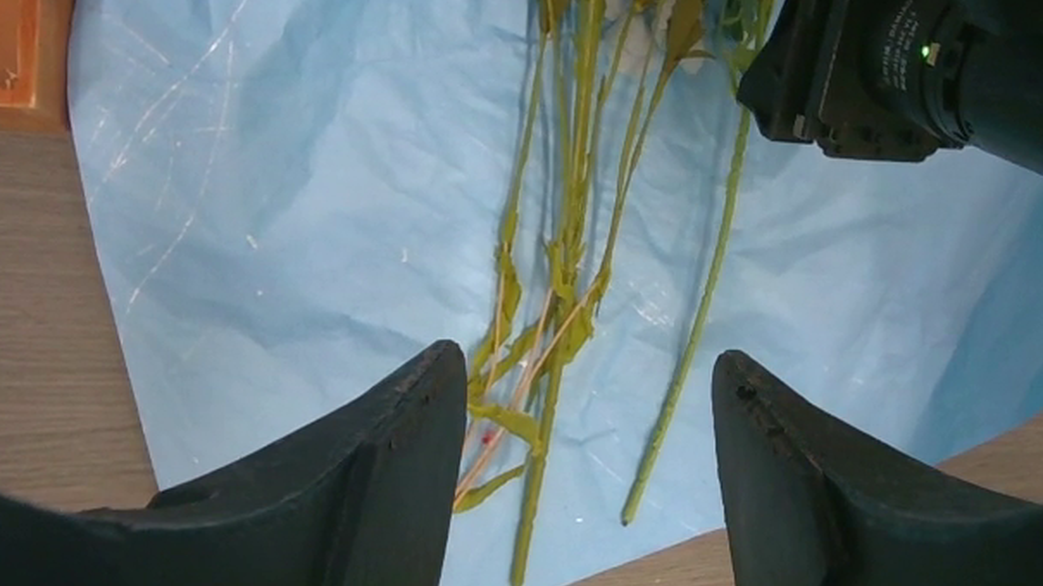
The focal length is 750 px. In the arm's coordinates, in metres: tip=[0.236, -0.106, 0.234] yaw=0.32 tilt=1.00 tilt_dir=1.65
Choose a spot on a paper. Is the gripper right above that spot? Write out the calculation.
Paper: at (300, 57)
Going straight down, the gripper lands at: (435, 344)
Error right in the picture: about -0.063 m
Error up in the picture: about 0.122 m
Picture right, in the arm's axes = (cos(yaw), sin(yaw)) = (cos(0.32), sin(0.32)) = (0.949, 0.315)
Picture up, in the arm's axes = (-sin(yaw), cos(yaw)) = (-0.315, 0.949)
Move = error right * picture right + error up * picture up = -0.063 * (0.949, 0.315) + 0.122 * (-0.315, 0.949) = (-0.098, 0.096) m
Goal = tip + move = (0.236, -0.106) + (-0.098, 0.096) = (0.138, -0.010) m
Length of the move = sqrt((-0.098)^2 + 0.096^2) = 0.137 m
Lined up (within 0.02 m)? 0.137 >= 0.02, so no
